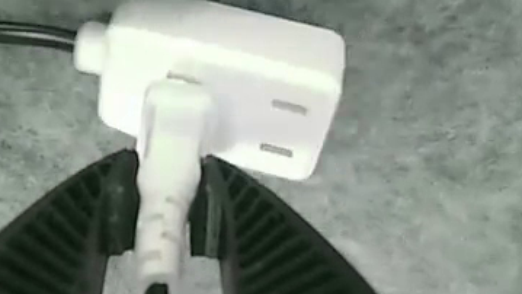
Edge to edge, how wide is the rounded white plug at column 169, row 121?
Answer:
roughly 11 mm
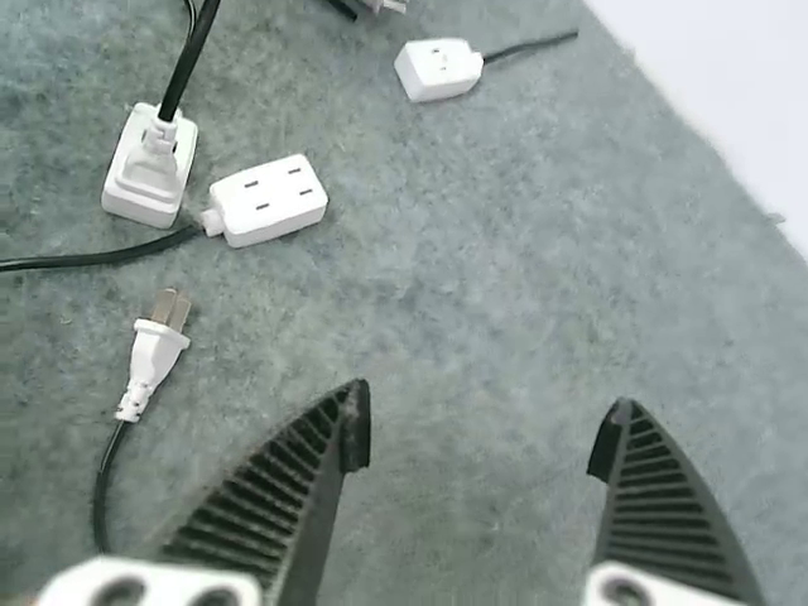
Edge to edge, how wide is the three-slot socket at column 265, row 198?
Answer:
roughly 33 mm
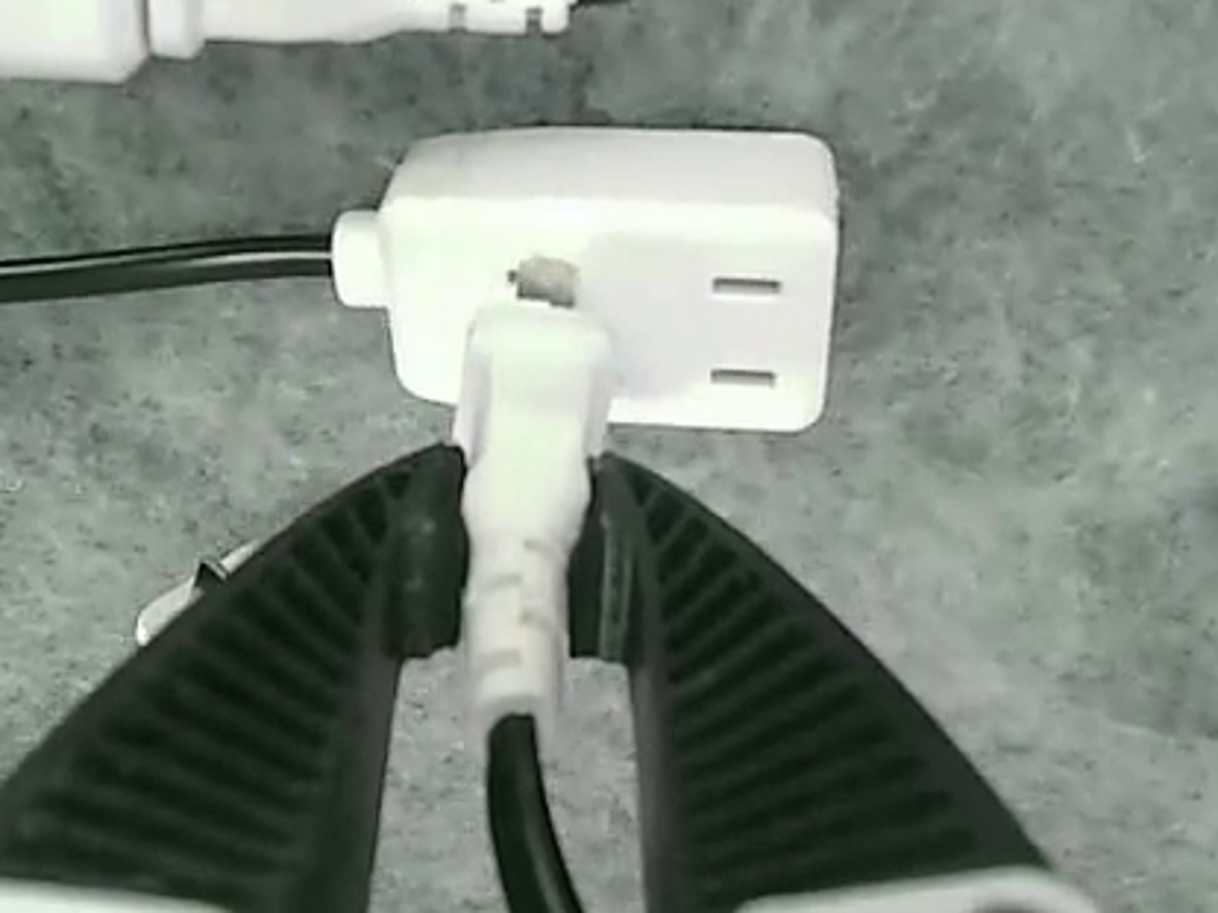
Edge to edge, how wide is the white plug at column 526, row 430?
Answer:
roughly 11 mm
